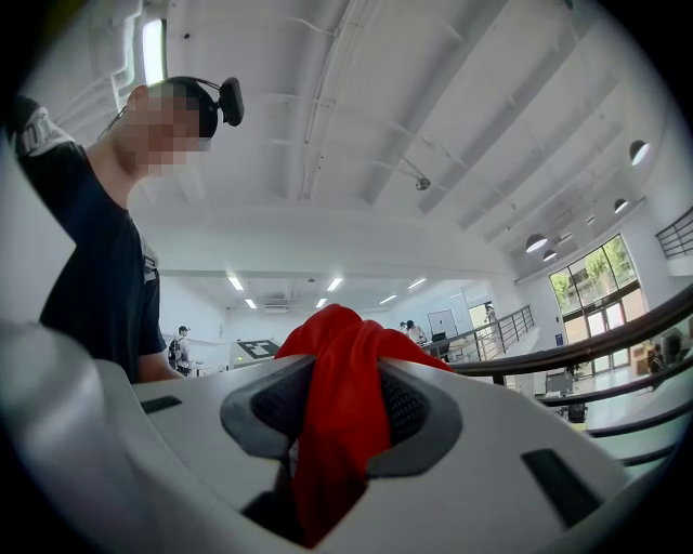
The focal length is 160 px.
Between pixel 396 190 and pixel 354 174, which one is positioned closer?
pixel 354 174

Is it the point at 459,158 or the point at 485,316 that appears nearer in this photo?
the point at 459,158

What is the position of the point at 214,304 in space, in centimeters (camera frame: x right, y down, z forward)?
(-461.3, 103.8, 490.0)

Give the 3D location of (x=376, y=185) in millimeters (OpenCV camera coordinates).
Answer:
(566, -1610, 2686)

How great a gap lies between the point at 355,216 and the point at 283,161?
1.476 meters

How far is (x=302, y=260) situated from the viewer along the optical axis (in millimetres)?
2155

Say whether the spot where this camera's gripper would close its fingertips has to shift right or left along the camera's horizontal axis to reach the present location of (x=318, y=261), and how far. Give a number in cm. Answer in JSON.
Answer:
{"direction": "left", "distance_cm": 34.7}

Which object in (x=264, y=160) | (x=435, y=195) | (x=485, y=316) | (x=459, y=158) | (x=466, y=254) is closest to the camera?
(x=264, y=160)

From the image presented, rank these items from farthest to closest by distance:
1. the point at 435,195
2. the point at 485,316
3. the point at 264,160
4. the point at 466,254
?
1. the point at 485,316
2. the point at 466,254
3. the point at 435,195
4. the point at 264,160

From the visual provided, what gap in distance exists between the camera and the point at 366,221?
2.855 meters

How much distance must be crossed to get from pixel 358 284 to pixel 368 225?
2.867m

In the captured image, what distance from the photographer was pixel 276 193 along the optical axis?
2415mm

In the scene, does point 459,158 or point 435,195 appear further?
point 435,195

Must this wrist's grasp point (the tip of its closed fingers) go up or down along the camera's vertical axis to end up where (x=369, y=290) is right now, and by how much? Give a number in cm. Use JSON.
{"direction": "down", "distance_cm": 48.8}

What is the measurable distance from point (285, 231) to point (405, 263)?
6.691 feet

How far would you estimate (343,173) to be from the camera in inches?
95.41

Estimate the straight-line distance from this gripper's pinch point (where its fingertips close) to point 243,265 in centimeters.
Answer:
216.6

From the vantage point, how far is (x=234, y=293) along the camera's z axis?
16.849 feet

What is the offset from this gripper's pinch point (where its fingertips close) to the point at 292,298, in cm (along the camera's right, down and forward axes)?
(-190.2, 78.4, 575.6)

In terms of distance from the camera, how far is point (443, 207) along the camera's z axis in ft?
11.244

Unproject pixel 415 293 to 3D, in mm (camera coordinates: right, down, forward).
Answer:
(2883, 749, 6356)

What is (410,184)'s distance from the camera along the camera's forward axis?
283.6 cm

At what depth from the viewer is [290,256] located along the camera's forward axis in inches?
83.37

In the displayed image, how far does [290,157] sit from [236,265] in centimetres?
159.1

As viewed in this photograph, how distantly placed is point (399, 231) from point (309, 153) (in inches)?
82.32

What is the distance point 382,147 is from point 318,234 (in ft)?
5.472

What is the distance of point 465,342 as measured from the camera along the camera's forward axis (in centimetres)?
304.7
